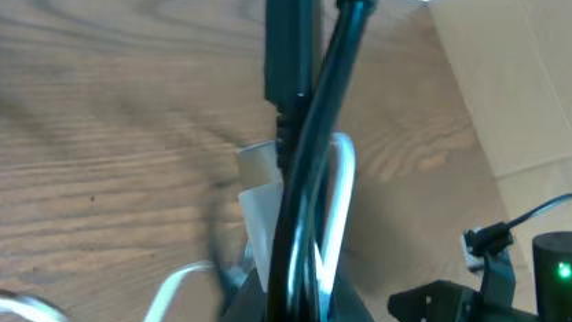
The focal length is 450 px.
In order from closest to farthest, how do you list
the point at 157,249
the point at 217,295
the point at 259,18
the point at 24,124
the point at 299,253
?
the point at 299,253 < the point at 24,124 < the point at 157,249 < the point at 217,295 < the point at 259,18

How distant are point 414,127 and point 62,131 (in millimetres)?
567

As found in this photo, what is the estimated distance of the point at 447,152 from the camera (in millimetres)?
819

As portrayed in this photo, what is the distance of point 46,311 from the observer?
0.336 m

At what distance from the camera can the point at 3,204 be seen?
13.24 inches

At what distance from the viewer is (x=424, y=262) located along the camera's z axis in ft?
2.178

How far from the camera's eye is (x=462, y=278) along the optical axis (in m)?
0.723

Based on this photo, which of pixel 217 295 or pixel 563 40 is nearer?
pixel 217 295

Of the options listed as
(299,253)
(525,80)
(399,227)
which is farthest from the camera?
(525,80)

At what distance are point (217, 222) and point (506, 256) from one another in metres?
0.284

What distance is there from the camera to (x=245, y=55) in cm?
54.7

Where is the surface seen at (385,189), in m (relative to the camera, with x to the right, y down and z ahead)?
(0.147, 0.041, 0.657)

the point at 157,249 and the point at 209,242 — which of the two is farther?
the point at 209,242

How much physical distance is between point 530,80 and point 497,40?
105mm

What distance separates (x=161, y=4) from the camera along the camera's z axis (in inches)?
19.08

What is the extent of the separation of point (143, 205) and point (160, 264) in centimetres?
5.4

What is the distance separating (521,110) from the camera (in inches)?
34.06

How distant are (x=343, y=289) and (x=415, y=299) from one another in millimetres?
387

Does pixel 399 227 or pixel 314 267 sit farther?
pixel 399 227

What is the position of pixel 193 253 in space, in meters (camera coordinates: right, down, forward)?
(-0.086, 0.086, 0.425)

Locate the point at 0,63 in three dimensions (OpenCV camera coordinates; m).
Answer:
(-0.230, -0.078, 0.361)

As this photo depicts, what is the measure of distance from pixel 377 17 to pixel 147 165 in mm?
553

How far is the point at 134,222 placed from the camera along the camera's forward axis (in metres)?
0.397
